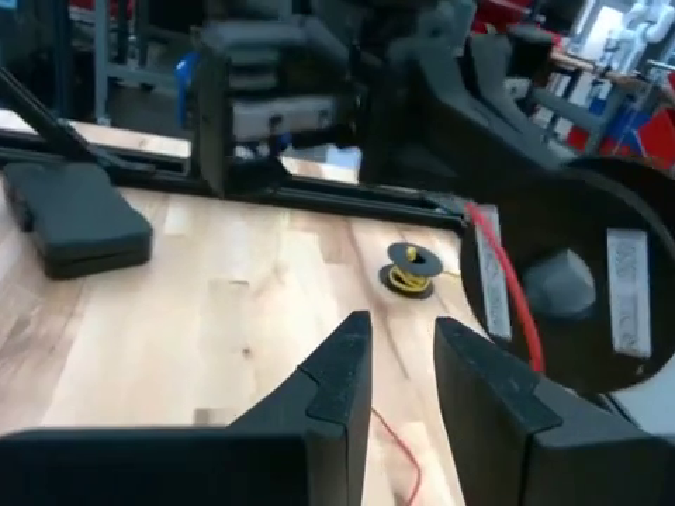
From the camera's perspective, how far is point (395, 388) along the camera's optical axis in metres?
0.39

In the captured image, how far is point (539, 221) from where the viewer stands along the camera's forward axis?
0.421 feet

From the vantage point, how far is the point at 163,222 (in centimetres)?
51.9

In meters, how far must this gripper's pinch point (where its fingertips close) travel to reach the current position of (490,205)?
0.06

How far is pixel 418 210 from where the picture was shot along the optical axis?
680 mm

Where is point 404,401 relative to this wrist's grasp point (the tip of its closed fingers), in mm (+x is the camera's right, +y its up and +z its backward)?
(40, -106, -272)

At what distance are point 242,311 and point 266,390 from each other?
9.3cm

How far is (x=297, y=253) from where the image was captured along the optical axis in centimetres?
53.3

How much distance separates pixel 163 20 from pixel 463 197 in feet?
9.25

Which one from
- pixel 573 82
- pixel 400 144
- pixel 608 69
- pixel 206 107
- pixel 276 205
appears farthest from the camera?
pixel 573 82

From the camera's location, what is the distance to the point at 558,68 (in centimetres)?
356.6

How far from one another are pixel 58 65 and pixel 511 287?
252.6cm

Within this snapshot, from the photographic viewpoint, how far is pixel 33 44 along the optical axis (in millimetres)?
2121

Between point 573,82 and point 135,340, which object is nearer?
point 135,340

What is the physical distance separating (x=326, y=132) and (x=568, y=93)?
4021 millimetres

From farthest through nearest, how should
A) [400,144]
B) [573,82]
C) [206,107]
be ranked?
[573,82] → [400,144] → [206,107]

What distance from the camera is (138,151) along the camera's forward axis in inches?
24.20

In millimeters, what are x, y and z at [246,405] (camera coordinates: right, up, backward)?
(-67, -113, -341)

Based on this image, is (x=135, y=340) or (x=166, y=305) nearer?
(x=135, y=340)

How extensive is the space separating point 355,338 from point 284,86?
4.07 inches

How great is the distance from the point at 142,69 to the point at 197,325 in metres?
2.46

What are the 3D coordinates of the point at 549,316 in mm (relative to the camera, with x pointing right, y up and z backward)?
(63, -19, -132)

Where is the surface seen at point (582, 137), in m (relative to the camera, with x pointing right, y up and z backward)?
(1.801, 0.850, -3.231)

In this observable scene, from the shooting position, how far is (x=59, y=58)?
210.5 cm

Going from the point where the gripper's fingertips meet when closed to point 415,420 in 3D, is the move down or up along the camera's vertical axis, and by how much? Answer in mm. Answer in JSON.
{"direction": "down", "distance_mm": 117}

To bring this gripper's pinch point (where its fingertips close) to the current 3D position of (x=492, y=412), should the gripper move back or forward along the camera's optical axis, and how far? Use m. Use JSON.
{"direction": "back", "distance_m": 0.039}

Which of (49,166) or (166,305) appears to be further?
(49,166)
